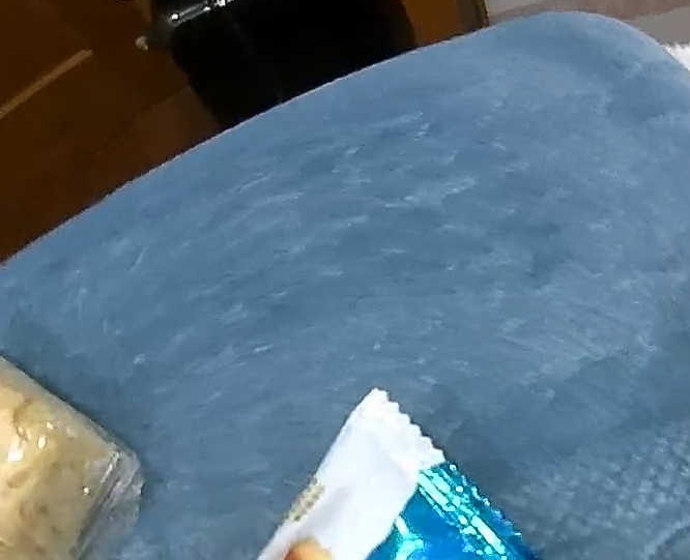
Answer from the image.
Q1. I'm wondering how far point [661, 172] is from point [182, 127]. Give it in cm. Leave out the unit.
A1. 120.2

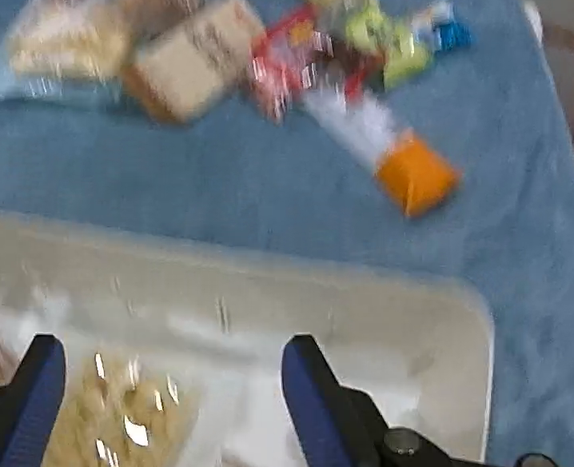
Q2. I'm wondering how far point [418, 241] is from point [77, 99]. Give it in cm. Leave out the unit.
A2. 28.2

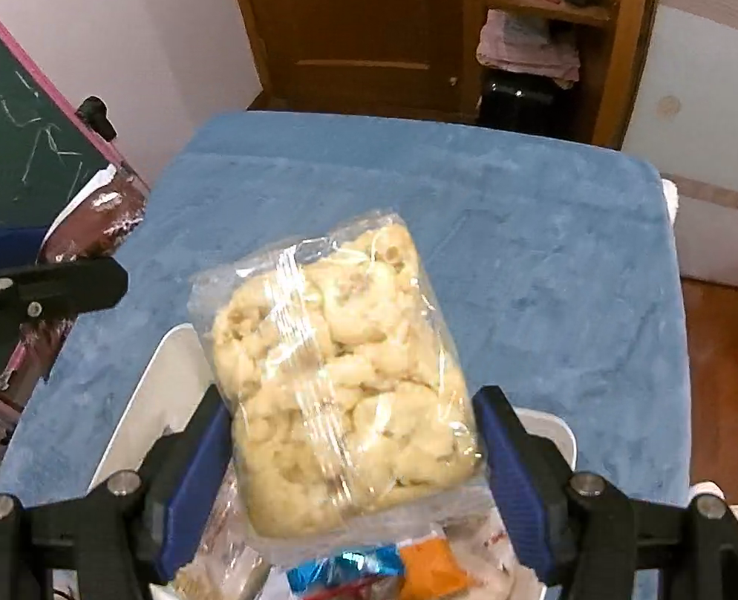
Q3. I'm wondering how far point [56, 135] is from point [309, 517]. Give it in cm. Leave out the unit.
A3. 86.9

